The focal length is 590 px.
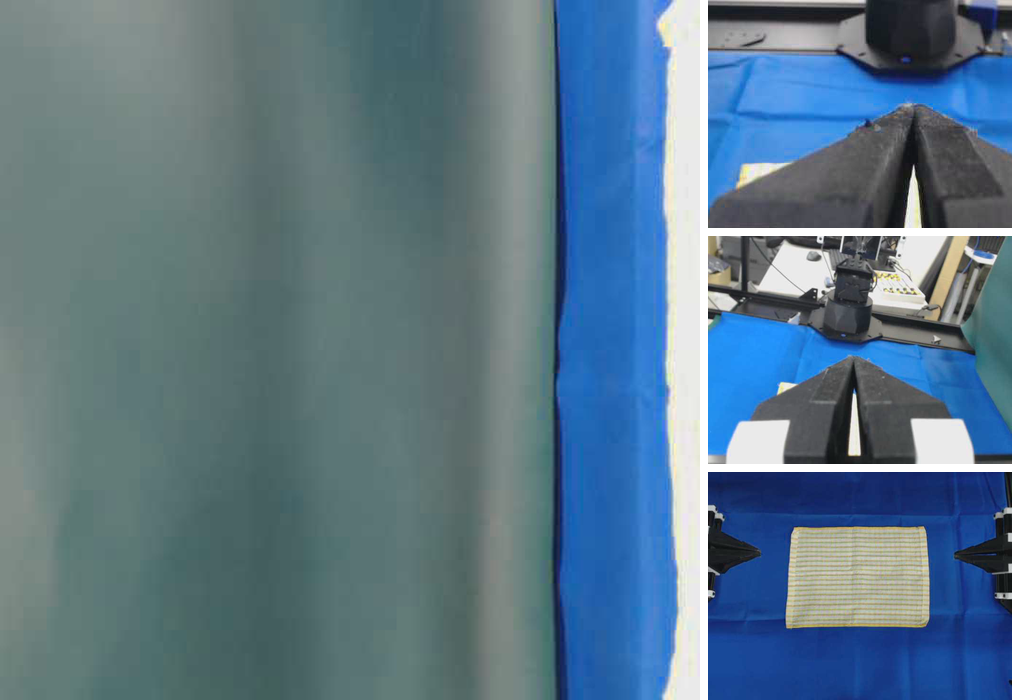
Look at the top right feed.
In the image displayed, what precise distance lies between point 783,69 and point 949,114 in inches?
9.36

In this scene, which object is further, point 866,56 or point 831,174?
point 866,56

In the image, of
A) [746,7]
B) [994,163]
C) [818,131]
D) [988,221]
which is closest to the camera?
[988,221]

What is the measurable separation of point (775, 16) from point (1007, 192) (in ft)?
2.932

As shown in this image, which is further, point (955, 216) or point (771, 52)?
point (771, 52)

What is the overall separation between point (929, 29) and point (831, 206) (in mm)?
698

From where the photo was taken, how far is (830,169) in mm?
97

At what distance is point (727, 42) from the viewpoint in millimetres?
877

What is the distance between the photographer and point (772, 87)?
0.752 meters

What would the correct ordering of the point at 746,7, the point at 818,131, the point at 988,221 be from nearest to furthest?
the point at 988,221, the point at 818,131, the point at 746,7

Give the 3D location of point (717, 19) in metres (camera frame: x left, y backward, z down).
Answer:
(0.224, -0.950, -0.150)

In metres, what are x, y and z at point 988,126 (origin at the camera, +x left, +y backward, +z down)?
(-0.145, -0.662, 0.014)

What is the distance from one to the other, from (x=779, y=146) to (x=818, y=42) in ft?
0.868

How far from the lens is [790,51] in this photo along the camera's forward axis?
836 millimetres

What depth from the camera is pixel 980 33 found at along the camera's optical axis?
847 millimetres

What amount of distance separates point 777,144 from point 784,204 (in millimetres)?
578

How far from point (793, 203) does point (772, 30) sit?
2.792ft

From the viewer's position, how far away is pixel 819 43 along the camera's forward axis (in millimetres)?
868

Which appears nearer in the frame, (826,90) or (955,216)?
(955,216)

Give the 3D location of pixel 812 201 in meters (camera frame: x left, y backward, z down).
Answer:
(0.006, -0.079, 0.012)

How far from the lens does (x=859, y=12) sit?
92.6 centimetres

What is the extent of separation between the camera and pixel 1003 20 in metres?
0.924

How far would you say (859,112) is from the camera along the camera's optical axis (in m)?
0.698
